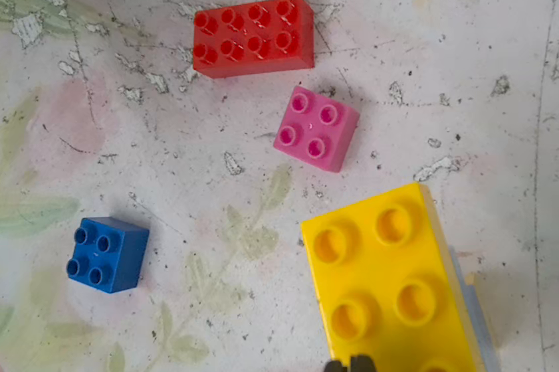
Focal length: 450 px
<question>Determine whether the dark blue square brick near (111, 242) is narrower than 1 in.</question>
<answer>no</answer>
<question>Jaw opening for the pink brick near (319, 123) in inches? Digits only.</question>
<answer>1.4</answer>
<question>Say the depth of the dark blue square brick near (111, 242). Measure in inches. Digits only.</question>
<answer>9.3</answer>
